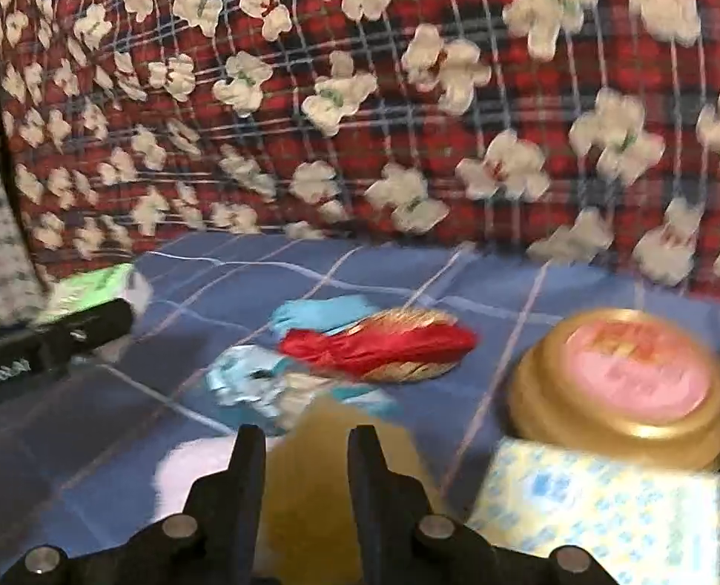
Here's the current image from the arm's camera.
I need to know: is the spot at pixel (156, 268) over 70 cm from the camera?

no

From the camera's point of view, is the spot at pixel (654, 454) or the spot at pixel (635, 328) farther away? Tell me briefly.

The spot at pixel (635, 328), by depth.

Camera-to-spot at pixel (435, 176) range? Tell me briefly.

Estimated at 39.4 cm.

